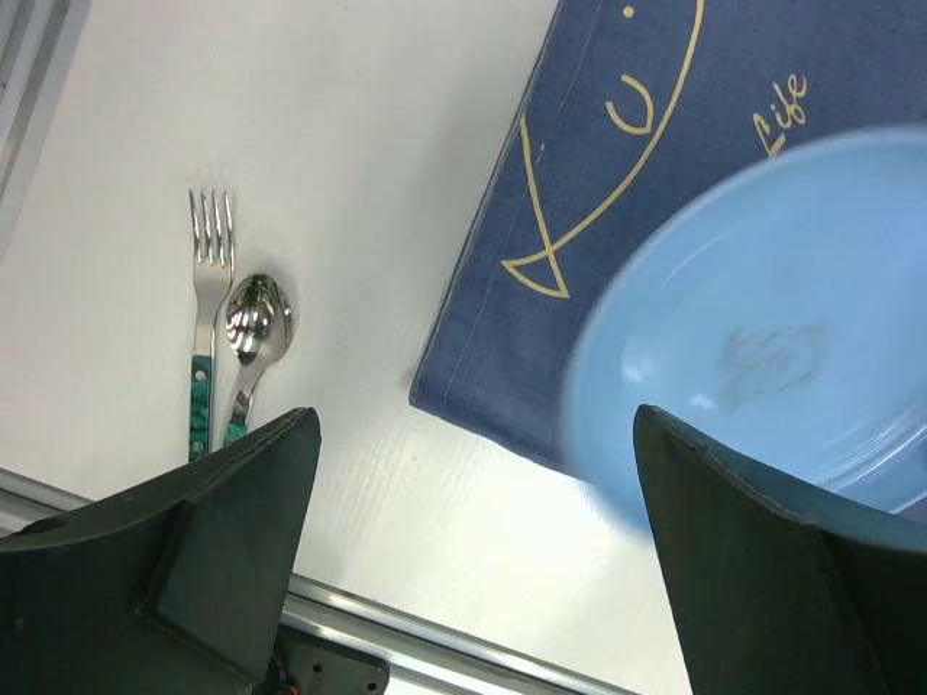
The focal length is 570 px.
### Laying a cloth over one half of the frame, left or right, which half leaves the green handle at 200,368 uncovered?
right

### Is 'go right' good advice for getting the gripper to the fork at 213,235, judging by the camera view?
no

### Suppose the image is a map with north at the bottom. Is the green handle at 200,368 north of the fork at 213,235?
yes

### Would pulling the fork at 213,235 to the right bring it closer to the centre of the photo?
yes

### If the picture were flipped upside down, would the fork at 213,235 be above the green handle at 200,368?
no

